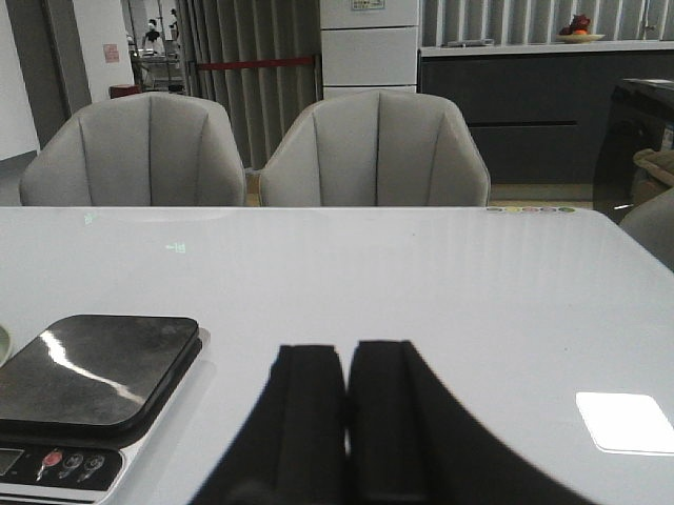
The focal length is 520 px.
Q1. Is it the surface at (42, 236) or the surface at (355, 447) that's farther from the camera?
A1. surface at (42, 236)

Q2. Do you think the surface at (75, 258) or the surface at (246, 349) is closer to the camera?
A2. surface at (246, 349)

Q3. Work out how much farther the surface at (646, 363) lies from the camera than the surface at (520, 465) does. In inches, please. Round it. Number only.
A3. 15

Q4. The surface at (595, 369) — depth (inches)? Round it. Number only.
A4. 18

